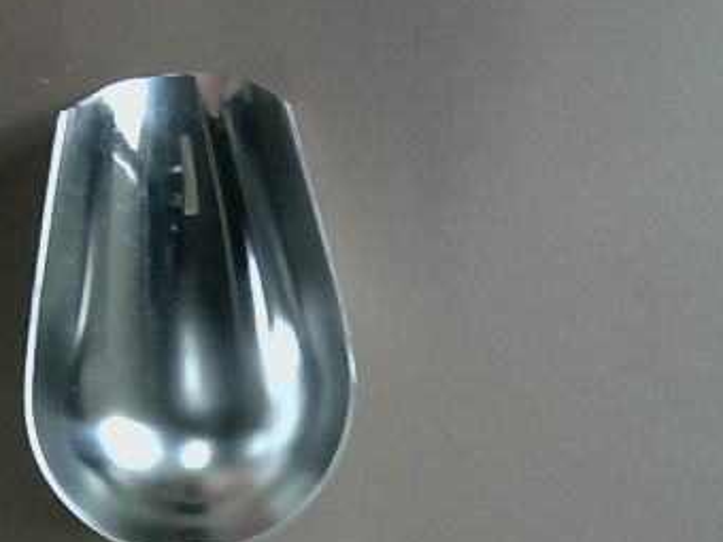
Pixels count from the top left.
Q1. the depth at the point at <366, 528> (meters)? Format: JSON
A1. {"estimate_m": 0.336}

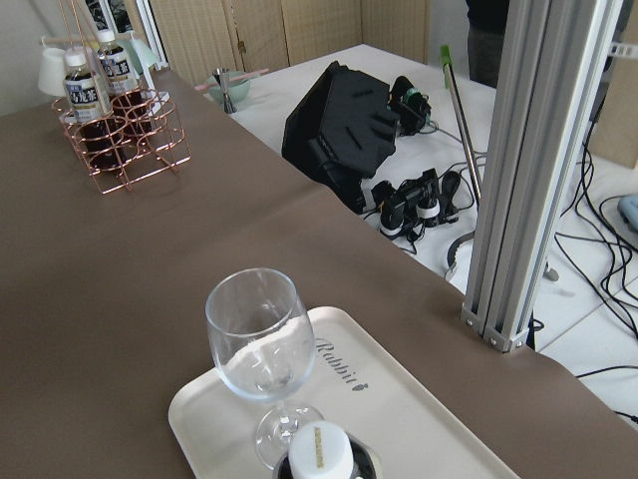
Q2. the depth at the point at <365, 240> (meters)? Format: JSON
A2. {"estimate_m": 0.653}

